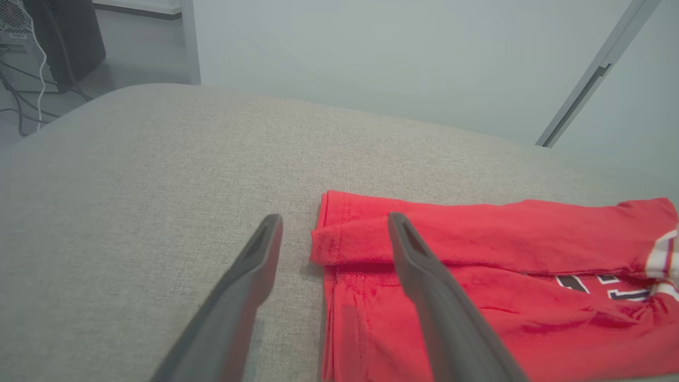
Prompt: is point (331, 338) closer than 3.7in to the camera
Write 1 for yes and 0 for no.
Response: 0

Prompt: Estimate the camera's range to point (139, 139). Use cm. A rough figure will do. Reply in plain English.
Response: Measured from the camera, point (139, 139) is 26cm away.

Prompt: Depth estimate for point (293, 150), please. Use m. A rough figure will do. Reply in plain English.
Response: Point (293, 150) has a depth from the camera of 0.28m.

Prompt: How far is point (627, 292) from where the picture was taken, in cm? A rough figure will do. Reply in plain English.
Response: The camera is separated from point (627, 292) by 21cm.

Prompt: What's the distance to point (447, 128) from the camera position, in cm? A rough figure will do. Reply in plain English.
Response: The distance from the camera to point (447, 128) is 41cm.

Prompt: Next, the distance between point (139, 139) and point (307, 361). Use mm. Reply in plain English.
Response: Going straight from point (139, 139) to point (307, 361) covers 255mm.

